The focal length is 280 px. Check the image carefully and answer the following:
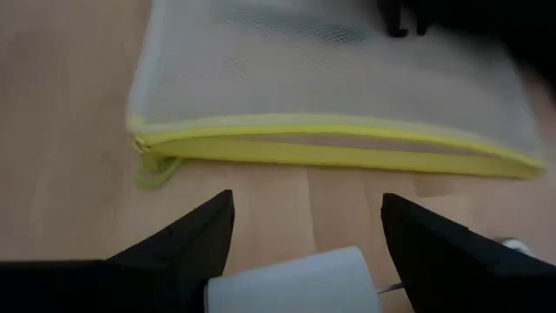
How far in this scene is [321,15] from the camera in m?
0.26

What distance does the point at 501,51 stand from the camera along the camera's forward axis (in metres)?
0.28

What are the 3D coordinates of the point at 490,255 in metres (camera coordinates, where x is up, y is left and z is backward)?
(-0.021, -0.046, -0.061)

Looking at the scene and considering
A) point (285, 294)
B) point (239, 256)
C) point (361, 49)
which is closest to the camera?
point (285, 294)

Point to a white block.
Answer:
(291,278)

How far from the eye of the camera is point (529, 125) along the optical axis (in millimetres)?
257

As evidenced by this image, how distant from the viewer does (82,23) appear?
0.735 ft

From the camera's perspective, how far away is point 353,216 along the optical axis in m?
0.20

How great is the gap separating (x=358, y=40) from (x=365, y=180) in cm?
13.3

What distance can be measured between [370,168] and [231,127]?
0.11 meters

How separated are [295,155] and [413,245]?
0.425 feet

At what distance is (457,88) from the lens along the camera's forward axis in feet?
0.85

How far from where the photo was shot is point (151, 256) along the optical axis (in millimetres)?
60

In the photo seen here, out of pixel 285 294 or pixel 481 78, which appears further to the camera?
pixel 481 78

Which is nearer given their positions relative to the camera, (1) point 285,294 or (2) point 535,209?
(1) point 285,294

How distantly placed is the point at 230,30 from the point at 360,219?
7.40 inches

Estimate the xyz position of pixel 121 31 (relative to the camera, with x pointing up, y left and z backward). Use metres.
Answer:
(0.103, 0.128, -0.227)

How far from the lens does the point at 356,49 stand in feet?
0.84
